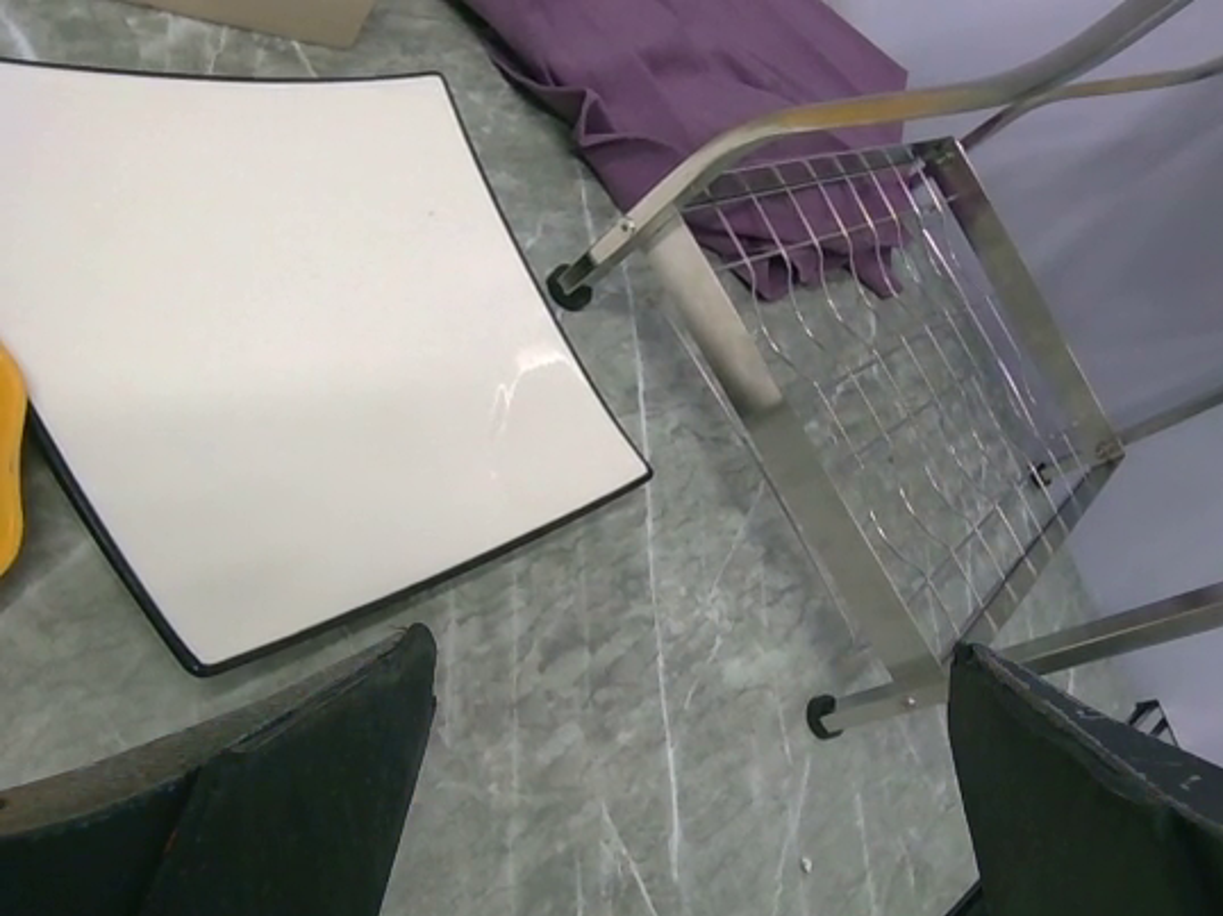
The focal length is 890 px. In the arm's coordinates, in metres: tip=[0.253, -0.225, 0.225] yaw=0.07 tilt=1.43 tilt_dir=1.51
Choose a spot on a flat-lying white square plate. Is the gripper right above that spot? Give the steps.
Flat-lying white square plate: pixel (310, 392)
Going straight down, the gripper lands at: (288, 830)
Offset right in the picture: about -0.033 m (as if seen from straight overhead; perspective puts the point's pixel right of the landing spot)
Offset up in the picture: about 0.152 m
Picture right, in the arm's axes = (cos(yaw), sin(yaw)) = (cos(0.07), sin(0.07)) = (0.998, 0.070)
Picture up, in the arm's axes = (-sin(yaw), cos(yaw)) = (-0.070, 0.998)
Move = offset right * picture right + offset up * picture up = -0.033 * (0.998, 0.070) + 0.152 * (-0.070, 0.998) = (-0.044, 0.149) m
New position = tip + move = (0.253, -0.225) + (-0.044, 0.149) = (0.209, -0.076) m
Distance to move = sqrt((-0.044)^2 + 0.149^2) = 0.155 m
Lined up (within 0.02 m)? 0.155 >= 0.02, so no
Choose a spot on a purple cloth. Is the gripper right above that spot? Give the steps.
Purple cloth: pixel (649, 78)
Going straight down, the gripper lands at: (288, 830)
Offset right in the picture: about 0.079 m
Offset up in the picture: about 0.412 m
Picture right, in the arm's axes = (cos(yaw), sin(yaw)) = (cos(0.07), sin(0.07)) = (0.998, 0.070)
Picture up, in the arm's axes = (-sin(yaw), cos(yaw)) = (-0.070, 0.998)
Move = offset right * picture right + offset up * picture up = 0.079 * (0.998, 0.070) + 0.412 * (-0.070, 0.998) = (0.050, 0.417) m
New position = tip + move = (0.253, -0.225) + (0.050, 0.417) = (0.303, 0.192) m
Distance to move = sqrt(0.050^2 + 0.417^2) = 0.420 m
Lined up (within 0.02 m)? 0.420 >= 0.02, so no
